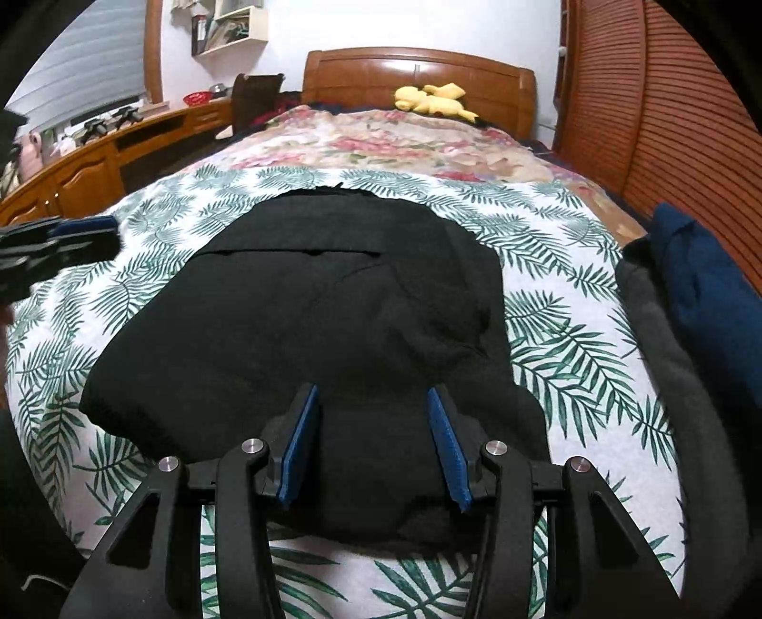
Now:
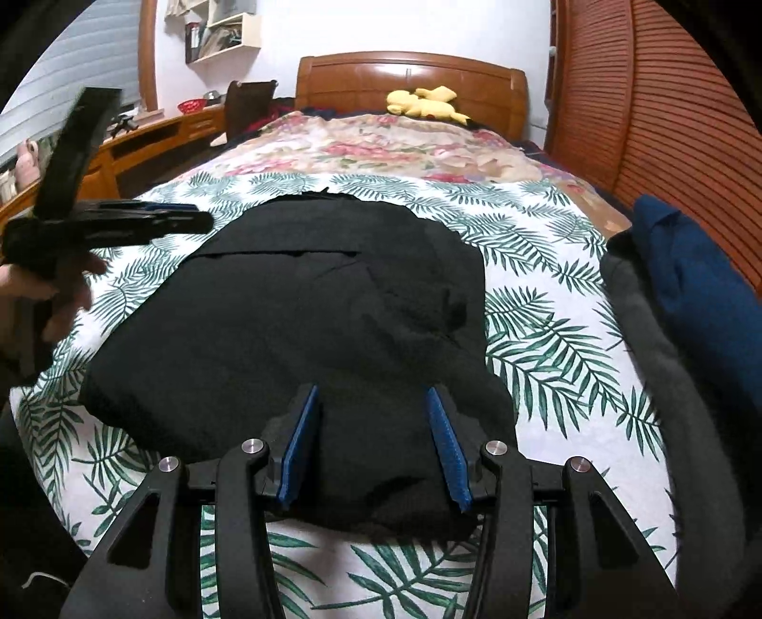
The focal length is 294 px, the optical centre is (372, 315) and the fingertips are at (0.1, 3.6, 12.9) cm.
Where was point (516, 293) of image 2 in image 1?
[532, 296]
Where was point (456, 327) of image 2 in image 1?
[478, 331]
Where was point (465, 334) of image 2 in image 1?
[487, 339]
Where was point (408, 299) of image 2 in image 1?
[421, 298]
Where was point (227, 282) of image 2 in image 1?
[239, 280]
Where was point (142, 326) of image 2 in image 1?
[148, 323]
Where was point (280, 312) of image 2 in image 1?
[290, 309]
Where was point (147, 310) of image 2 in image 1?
[153, 307]
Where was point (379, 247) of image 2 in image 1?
[390, 244]
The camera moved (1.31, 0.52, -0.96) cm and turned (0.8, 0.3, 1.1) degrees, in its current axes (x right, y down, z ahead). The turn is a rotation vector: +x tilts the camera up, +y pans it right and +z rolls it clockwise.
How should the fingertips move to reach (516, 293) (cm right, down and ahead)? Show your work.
In image 1: (532, 296)
Lens distortion: too large to triangulate
Depth ~ 28.3 cm
Right of the camera ~ 15.1 cm
Down from the camera ~ -2.4 cm
Offset = (right, down, depth) - fingertips = (15.1, -2.4, 28.3) - (0.1, 3.6, 12.9) = (15.0, -6.0, 15.4) cm
Would closing now pinch that exact spot? no
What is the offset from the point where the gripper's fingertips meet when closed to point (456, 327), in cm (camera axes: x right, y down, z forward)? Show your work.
In image 1: (478, 331)
Lens distortion: too large to triangulate
Depth ~ 16.9 cm
Right of the camera ~ 5.0 cm
Down from the camera ~ 0.7 cm
Offset = (right, down, depth) - fingertips = (5.0, 0.7, 16.9) - (0.1, 3.6, 12.9) = (4.9, -2.9, 4.0) cm
Would closing now pinch that exact spot? no
